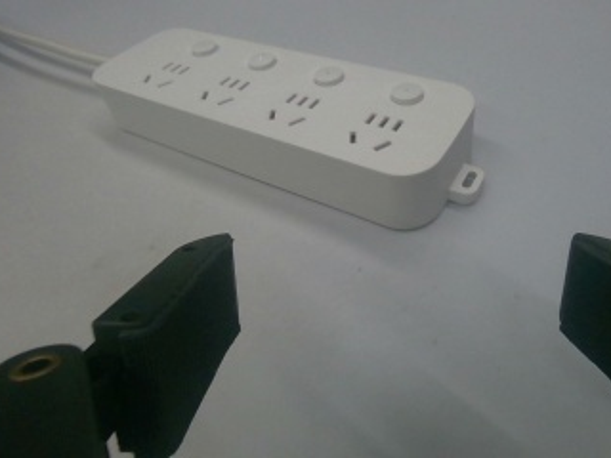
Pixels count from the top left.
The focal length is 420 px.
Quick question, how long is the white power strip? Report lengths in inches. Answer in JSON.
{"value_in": 7.8}
